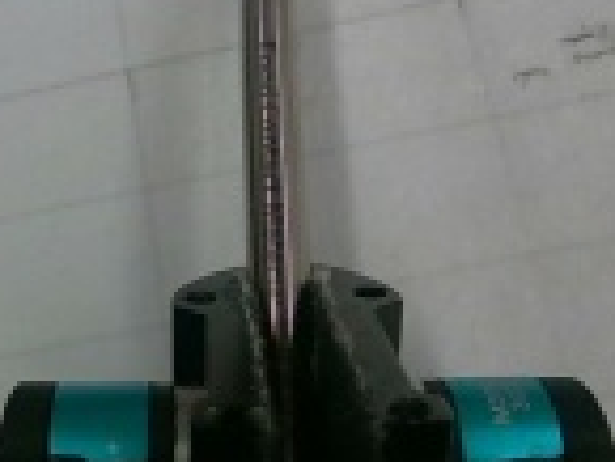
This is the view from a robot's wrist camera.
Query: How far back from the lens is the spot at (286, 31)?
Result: 5.3 inches
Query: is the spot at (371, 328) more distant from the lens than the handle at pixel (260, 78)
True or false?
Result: false
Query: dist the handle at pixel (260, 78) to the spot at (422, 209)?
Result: 1.1 inches
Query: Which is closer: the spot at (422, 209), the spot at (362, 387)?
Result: the spot at (362, 387)
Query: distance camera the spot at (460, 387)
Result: 3.1 inches
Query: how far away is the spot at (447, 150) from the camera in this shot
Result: 5.1 inches
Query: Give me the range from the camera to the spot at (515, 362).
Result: 4.6 inches
